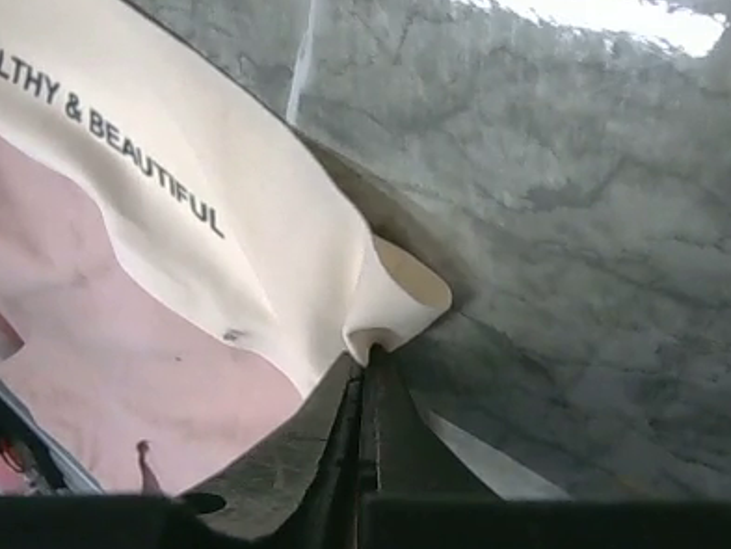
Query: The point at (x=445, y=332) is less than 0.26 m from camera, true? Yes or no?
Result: Yes
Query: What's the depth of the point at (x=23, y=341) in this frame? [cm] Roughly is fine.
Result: Close to 34 cm.
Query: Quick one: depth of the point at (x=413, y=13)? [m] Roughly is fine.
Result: The point at (x=413, y=13) sits about 0.10 m away.
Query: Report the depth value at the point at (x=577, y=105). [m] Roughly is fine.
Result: The depth is 0.09 m.
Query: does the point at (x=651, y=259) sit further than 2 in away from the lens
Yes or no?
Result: Yes
